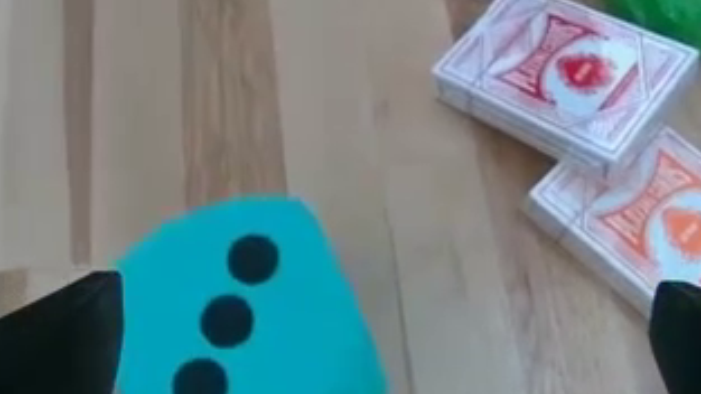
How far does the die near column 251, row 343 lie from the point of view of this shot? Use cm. approximately 22.7 centimeters
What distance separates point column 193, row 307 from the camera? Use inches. approximately 9.0 inches
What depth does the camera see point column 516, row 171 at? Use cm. approximately 33.1 centimeters
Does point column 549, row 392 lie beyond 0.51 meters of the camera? nope
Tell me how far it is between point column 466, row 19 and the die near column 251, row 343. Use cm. approximately 20.8 centimeters
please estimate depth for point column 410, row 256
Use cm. approximately 31.8 centimeters
